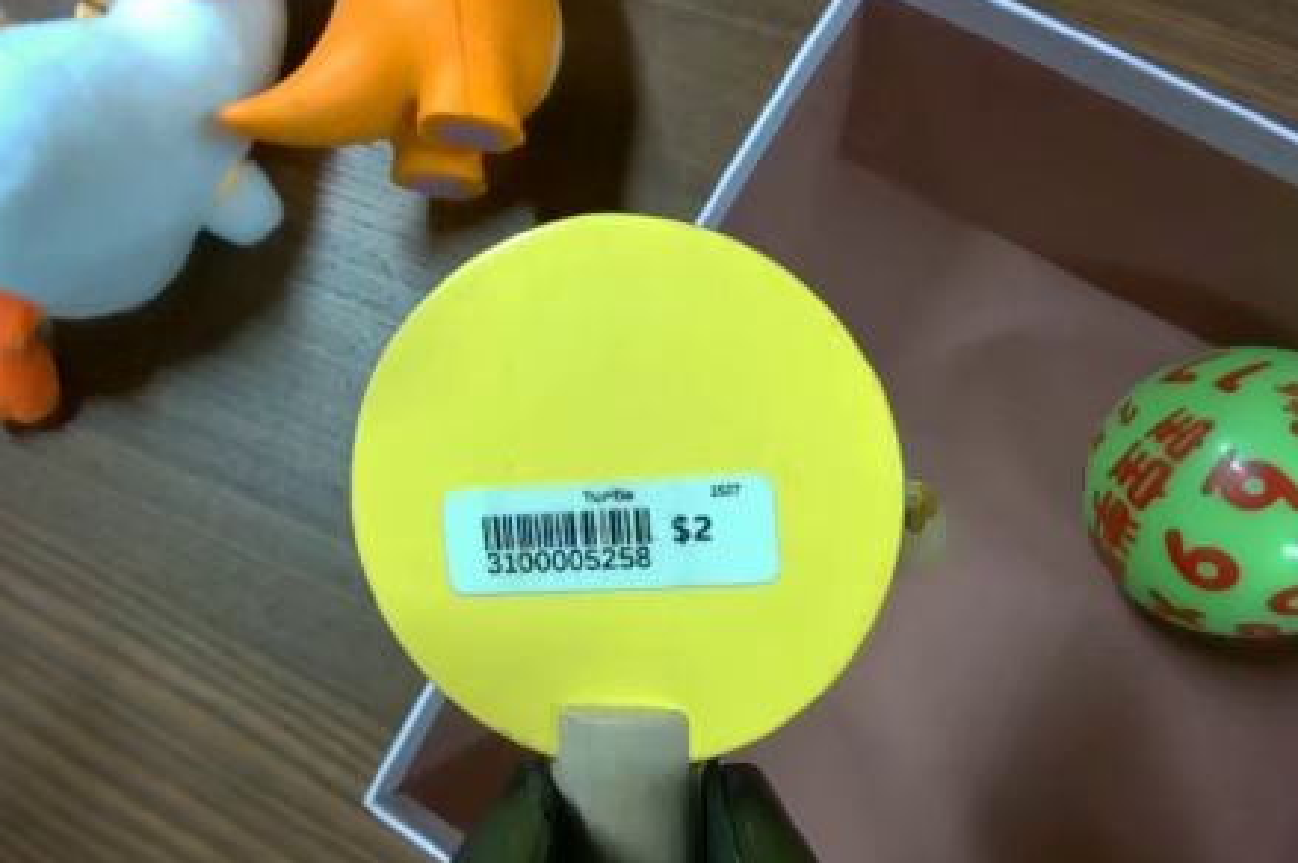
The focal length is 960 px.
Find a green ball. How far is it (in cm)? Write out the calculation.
Location: (1258, 480)
Opposite edges: (1253, 347), (1253, 636)
Span in pixels = 636 - 347 = 289 px
Actual span ≈ 6.2 cm
Depth = focal length · actual span / span in pixels = 960 · 6.2 / 289 = 20.6 cm
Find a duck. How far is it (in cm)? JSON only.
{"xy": [48, 164], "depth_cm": 23.0}
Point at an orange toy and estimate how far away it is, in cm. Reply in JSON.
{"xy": [430, 69], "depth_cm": 23.1}
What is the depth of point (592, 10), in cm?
29.2
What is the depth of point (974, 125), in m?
0.22
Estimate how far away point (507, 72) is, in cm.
23.5
